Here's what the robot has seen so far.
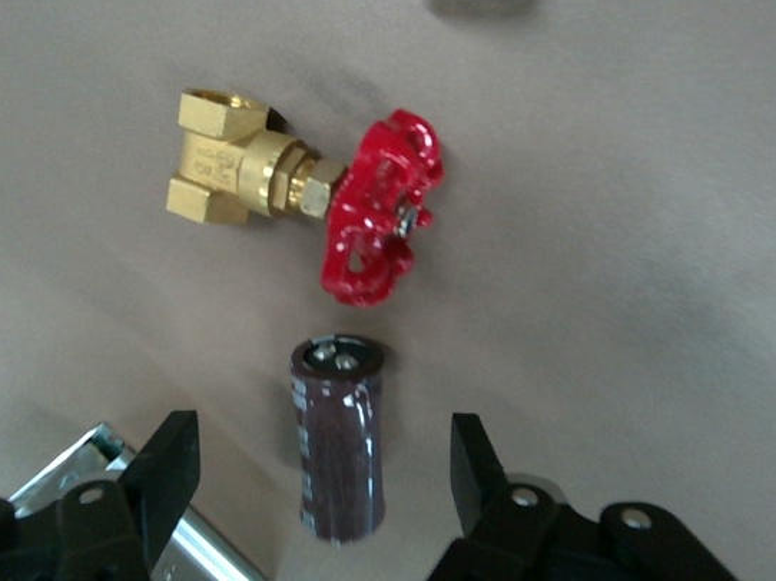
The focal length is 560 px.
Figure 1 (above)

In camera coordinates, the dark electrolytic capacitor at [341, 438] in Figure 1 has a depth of 165 mm.
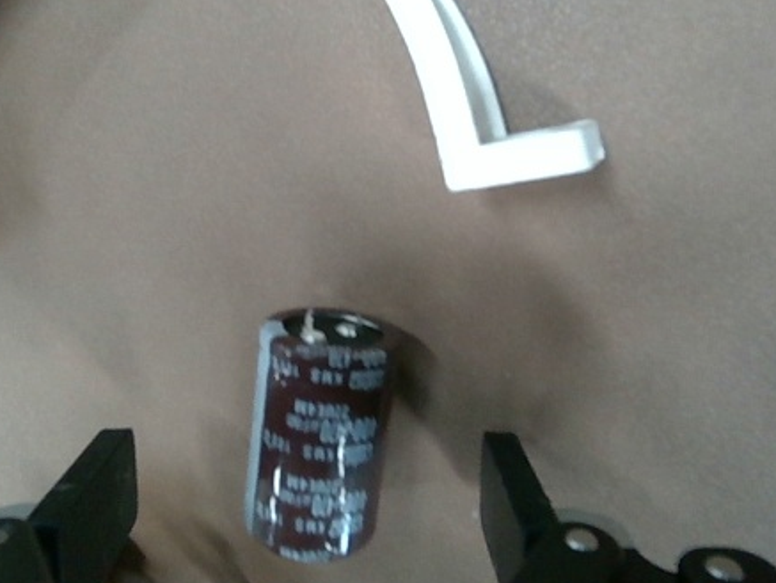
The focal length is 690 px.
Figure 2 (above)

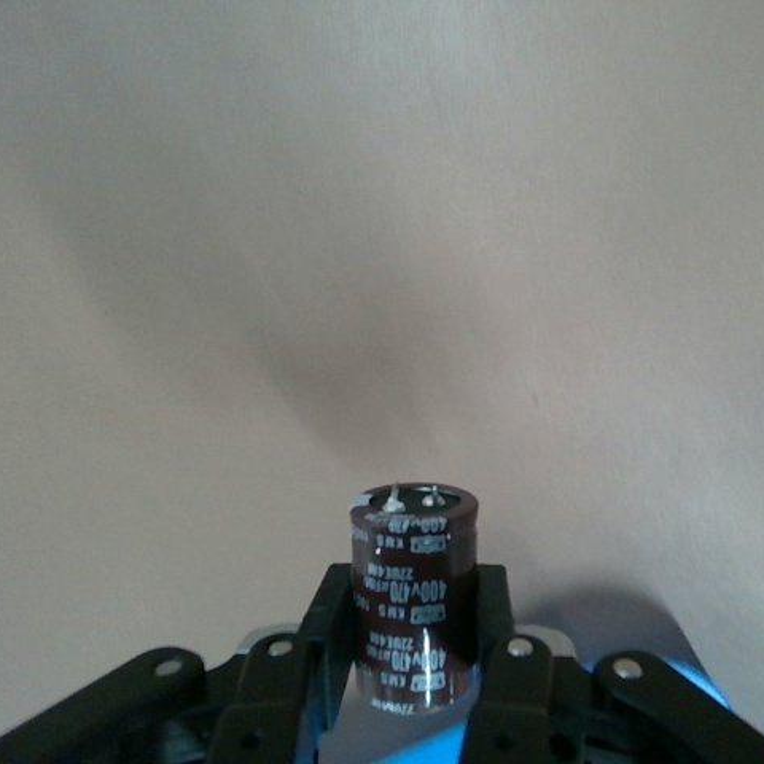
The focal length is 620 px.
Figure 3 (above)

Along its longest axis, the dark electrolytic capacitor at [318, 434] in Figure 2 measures 52 mm.
